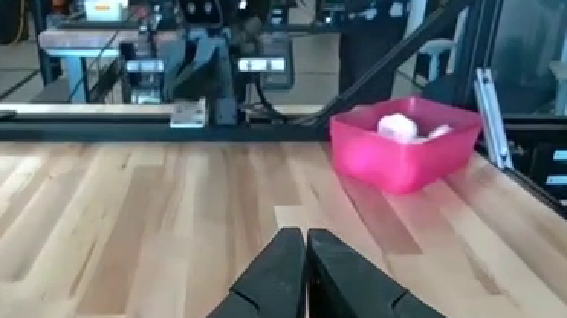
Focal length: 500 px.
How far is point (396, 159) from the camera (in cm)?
55.3
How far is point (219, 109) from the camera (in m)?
0.719
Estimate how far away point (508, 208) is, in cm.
55.1
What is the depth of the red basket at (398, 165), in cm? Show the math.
True size ≈ 17.2 cm
Edge pixels: (332, 146), (473, 146)
Size in the image = 473 − 332 = 141 px
Depth = focal length × true size ÷ size in the image = 500 × 17.2 ÷ 141 = 61.0 cm
